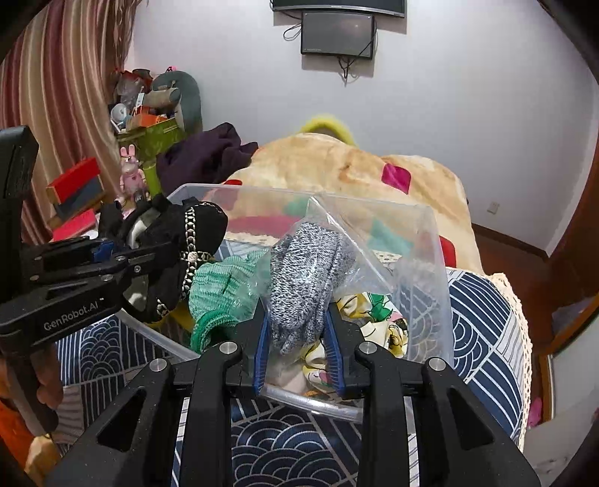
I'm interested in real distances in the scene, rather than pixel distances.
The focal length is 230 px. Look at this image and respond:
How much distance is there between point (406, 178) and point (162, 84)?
1741 millimetres

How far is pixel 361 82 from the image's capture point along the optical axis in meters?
1.027

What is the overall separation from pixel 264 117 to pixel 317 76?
0.446 meters

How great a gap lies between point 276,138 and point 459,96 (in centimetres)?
122.2

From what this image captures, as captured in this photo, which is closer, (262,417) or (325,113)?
(262,417)

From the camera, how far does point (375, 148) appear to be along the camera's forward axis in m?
1.275

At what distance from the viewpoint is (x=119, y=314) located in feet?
0.380

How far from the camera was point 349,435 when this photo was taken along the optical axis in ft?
0.375

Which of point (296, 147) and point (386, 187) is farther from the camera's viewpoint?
point (296, 147)

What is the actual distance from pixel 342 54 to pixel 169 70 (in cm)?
127.0

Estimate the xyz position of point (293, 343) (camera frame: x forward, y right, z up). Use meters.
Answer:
(0.101, 0.000, -0.044)

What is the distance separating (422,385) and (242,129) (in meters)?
1.681

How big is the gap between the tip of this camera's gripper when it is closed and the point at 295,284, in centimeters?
2.3

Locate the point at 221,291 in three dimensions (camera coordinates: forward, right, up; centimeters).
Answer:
(11.9, -3.9, -2.3)

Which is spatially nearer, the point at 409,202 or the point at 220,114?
the point at 409,202

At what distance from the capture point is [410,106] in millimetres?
1020

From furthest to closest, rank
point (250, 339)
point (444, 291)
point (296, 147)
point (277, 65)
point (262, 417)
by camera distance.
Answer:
point (277, 65) → point (296, 147) → point (262, 417) → point (444, 291) → point (250, 339)

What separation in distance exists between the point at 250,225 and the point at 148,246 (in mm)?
126

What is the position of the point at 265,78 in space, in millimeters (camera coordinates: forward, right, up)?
(1155, -173, 1060)

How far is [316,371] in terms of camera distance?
0.356 feet

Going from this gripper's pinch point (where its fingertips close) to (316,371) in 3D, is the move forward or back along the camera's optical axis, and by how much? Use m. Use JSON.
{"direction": "back", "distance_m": 0.021}

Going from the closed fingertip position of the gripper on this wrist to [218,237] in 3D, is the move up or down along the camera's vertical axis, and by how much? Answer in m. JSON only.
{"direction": "up", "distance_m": 0.046}

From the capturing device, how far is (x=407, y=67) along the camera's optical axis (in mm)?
864

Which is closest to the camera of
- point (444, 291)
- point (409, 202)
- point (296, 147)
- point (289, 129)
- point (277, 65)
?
point (444, 291)

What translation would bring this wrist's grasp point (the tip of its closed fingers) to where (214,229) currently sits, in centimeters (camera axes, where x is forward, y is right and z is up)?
(4.4, -6.2, 5.2)

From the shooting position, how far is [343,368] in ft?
0.231

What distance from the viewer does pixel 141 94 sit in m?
1.133
